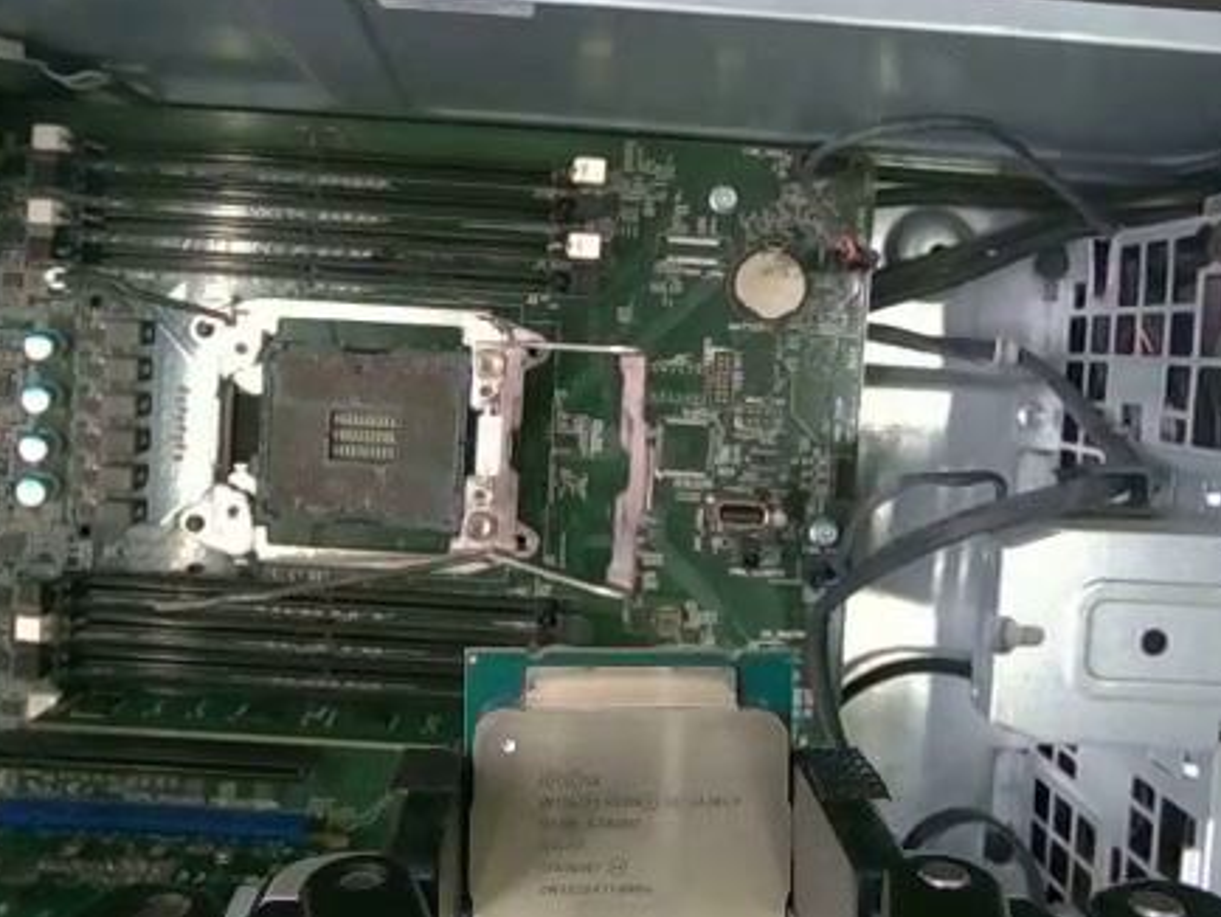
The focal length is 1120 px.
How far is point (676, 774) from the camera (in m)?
0.145
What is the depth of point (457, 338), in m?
0.322
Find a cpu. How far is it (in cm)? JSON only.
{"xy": [628, 831], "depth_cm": 14.5}
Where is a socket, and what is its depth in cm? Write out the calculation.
Location: (361, 437)
Edge pixels: (213, 426), (514, 439)
Apparent span = √((514 − 213)² + (439 − 426)²) = 301 px
Physical span ≈ 8.7 cm
Distance from the camera = focal length × physical span ÷ apparent span = 1120 × 8.7 ÷ 301 = 32.4 cm
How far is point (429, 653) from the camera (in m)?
0.323
